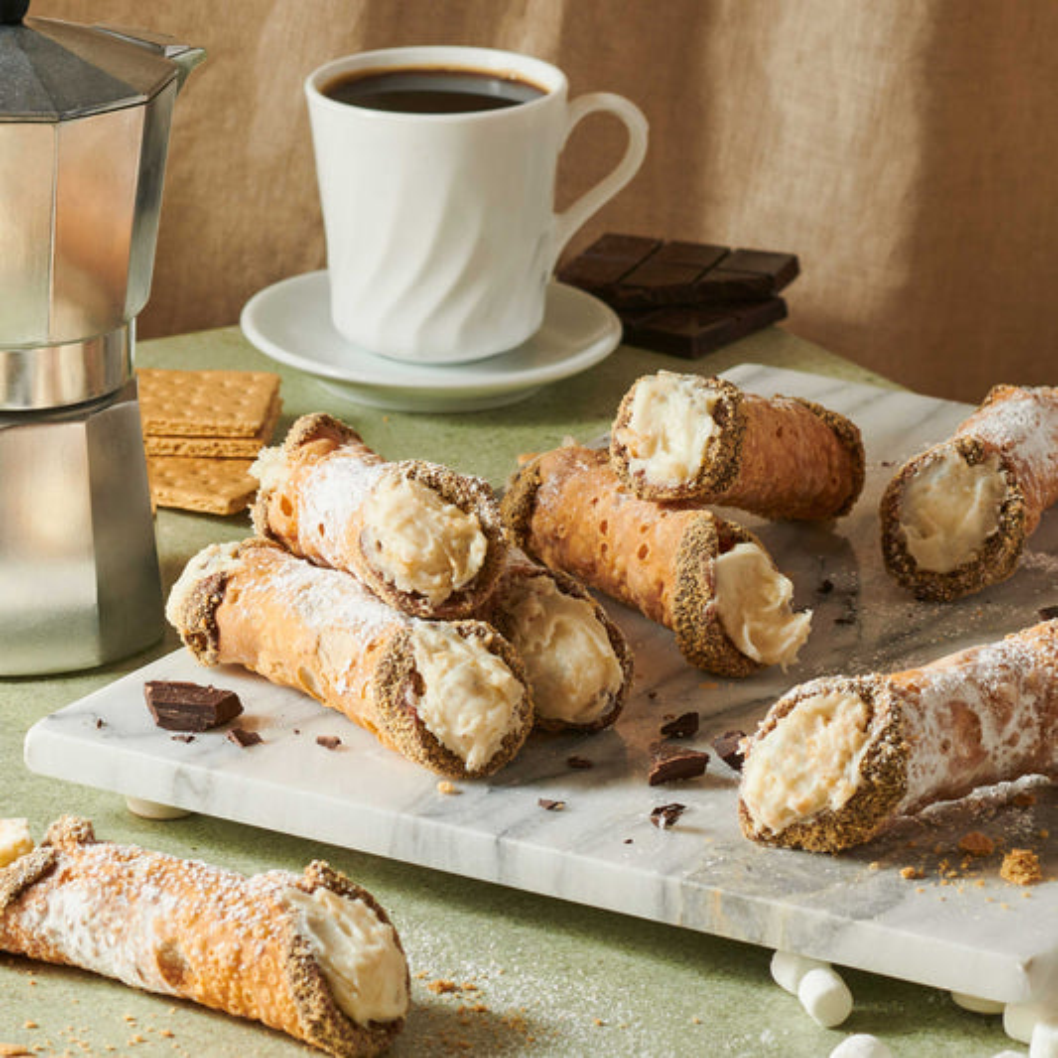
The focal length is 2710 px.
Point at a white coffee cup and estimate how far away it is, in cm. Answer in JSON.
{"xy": [449, 203], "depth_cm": 95.4}
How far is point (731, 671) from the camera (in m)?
0.80
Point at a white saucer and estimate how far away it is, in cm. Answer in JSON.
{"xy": [419, 384], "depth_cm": 97.0}
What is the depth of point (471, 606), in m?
0.75
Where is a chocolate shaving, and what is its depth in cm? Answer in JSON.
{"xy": [189, 705], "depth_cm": 76.3}
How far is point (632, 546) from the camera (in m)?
0.82
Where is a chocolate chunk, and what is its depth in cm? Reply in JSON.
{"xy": [675, 272], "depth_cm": 108.4}
